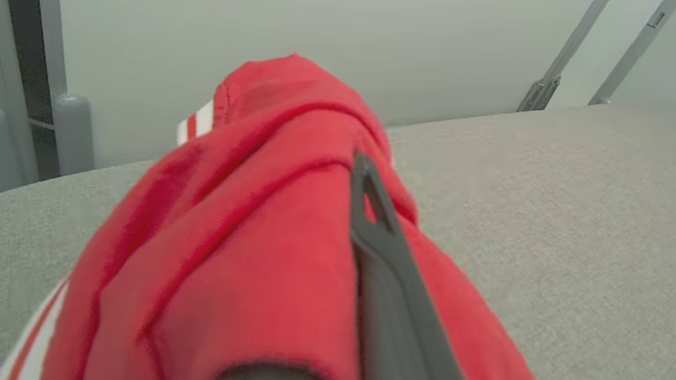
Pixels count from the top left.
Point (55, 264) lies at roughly 23.7 centimetres from the camera.
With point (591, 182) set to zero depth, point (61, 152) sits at 11.4 centimetres.
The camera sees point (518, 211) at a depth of 35.9 centimetres.
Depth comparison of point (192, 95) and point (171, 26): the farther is point (192, 95).
